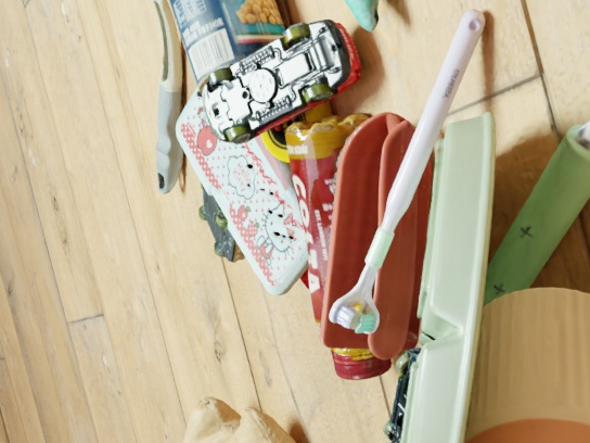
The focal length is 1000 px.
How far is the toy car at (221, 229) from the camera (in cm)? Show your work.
Edge pixels: (202, 188), (233, 262)
True size across the view ~ 7.0 cm
Size in the image = sqrt((233 - 202)**2 + (262 - 188)**2) = 80 px
Depth = focal length * true size / size in the image = 1000 * 7.0 / 80 = 87.5 cm
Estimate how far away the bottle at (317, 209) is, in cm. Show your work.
Edge pixels: (320, 109), (342, 377)
True size across the view ~ 18.0 cm
Size in the image = sqrt((342 - 320)**2 + (377 - 109)**2) = 269 px
Depth = focal length * true size / size in the image = 1000 * 18.0 / 269 = 66.9 cm
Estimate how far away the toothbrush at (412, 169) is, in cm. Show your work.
Edge pixels: (469, 10), (353, 330)
True size across the view ~ 18.8 cm
Size in the image = sqrt((469 - 353)**2 + (330 - 10)**2) = 340 px
Depth = focal length * true size / size in the image = 1000 * 18.8 / 340 = 55.3 cm
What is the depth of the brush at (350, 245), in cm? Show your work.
Edge pixels: (398, 114), (371, 354)
True size across the view ~ 14.6 cm
Size in the image = sqrt((398 - 371)**2 + (354 - 114)**2) = 242 px
Depth = focal length * true size / size in the image = 1000 * 14.6 / 242 = 60.3 cm
